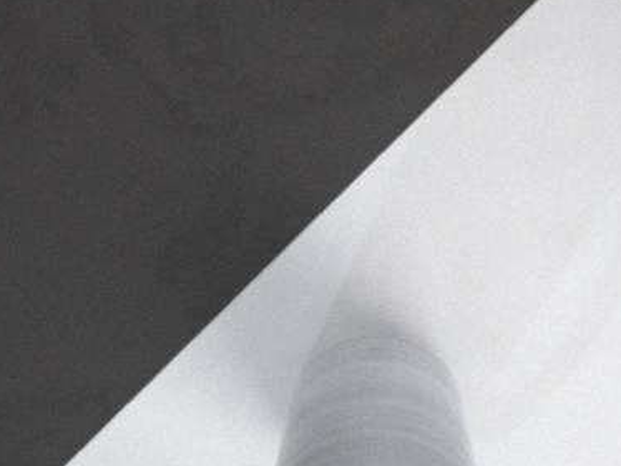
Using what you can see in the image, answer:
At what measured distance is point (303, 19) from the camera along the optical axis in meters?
0.22

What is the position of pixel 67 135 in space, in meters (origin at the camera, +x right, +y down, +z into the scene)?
(-0.080, -0.032, 0.242)

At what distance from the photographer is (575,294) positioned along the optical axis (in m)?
0.24

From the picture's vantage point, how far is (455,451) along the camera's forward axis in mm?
199

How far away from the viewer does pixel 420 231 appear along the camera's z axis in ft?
0.79

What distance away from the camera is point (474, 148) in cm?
23.0

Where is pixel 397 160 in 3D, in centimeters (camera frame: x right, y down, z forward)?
(2.9, -2.4, 23.3)

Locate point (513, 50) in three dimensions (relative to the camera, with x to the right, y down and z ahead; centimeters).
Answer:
(6.5, -5.8, 21.9)

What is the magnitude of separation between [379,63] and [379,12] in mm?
16

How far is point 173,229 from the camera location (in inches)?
9.79

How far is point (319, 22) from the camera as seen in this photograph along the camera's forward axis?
223 mm

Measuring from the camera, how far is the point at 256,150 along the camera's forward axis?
237mm

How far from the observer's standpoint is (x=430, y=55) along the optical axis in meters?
0.22
